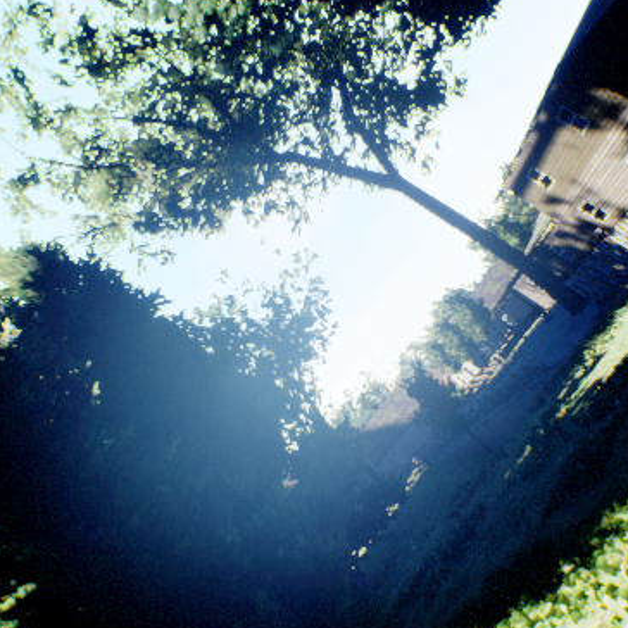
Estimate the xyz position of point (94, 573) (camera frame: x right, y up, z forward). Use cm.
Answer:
(-438, -519, 1121)

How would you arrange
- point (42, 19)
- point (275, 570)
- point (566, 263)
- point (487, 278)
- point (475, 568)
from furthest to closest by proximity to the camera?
point (487, 278) > point (566, 263) > point (42, 19) > point (275, 570) > point (475, 568)

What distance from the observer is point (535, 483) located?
9102mm

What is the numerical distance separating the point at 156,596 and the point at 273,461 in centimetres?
1620

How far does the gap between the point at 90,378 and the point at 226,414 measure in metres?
8.11

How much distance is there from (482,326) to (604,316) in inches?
1313

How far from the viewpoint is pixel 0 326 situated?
27718mm

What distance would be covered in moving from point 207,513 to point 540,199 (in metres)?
27.9

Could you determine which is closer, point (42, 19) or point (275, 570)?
point (275, 570)

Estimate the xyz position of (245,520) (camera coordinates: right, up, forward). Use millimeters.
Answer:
(-3011, -9195, 24793)

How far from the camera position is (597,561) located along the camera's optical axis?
16.2ft

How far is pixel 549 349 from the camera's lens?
69.3ft

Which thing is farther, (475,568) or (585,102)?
(585,102)

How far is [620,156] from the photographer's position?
2663 centimetres

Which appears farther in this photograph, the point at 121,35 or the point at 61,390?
the point at 121,35

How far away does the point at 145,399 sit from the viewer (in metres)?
27.4

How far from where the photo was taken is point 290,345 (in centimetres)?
3752

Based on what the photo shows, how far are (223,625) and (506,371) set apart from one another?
35.0 feet

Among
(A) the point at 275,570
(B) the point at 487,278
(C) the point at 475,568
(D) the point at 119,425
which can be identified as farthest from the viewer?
(B) the point at 487,278

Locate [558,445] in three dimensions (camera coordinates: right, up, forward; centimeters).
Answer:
(425, -230, 950)

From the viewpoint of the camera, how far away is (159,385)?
26601 millimetres

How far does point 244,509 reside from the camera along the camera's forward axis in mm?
24051

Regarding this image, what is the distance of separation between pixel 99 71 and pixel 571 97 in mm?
21059
